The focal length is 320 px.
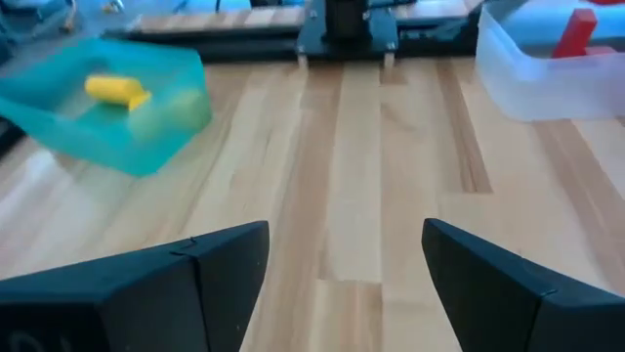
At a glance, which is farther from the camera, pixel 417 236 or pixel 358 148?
pixel 358 148

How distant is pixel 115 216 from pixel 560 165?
379mm

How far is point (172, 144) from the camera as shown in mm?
308

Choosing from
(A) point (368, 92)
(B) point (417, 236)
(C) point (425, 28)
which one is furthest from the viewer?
(C) point (425, 28)

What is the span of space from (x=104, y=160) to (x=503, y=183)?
35.8 centimetres

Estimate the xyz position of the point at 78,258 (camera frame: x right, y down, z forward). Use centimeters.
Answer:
(-18.6, 6.2, 24.6)

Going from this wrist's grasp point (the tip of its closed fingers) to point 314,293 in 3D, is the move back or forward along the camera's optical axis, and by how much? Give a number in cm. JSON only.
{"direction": "forward", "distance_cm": 10.0}

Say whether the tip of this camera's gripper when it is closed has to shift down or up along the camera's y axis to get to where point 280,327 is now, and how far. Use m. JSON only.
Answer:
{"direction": "down", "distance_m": 0.073}

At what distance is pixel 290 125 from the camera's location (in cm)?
33.0

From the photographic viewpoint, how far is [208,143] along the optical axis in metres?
0.323

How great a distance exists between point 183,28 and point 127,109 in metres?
0.231

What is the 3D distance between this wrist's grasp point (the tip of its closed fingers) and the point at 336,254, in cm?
12.2

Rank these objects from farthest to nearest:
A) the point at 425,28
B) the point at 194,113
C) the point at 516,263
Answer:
1. the point at 425,28
2. the point at 194,113
3. the point at 516,263

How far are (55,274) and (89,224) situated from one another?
0.879ft

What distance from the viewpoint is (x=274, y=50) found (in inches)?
16.09

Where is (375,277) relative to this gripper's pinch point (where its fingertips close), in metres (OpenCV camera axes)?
(0.030, 0.047, 0.103)

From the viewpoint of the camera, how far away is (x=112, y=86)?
1.182 feet

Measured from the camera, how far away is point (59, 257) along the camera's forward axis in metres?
0.248

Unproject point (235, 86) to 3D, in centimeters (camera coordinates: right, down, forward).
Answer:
(-9.9, -11.5, 39.1)

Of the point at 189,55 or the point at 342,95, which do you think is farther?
the point at 342,95

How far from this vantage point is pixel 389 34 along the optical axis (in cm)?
39.0

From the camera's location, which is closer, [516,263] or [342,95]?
[516,263]

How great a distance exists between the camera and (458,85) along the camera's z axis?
348 millimetres

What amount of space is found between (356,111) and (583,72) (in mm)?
195

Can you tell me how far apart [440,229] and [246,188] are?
0.209 metres

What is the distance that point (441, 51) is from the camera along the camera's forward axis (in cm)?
38.4

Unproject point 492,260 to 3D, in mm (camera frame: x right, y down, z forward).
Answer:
(41, 19, 73)
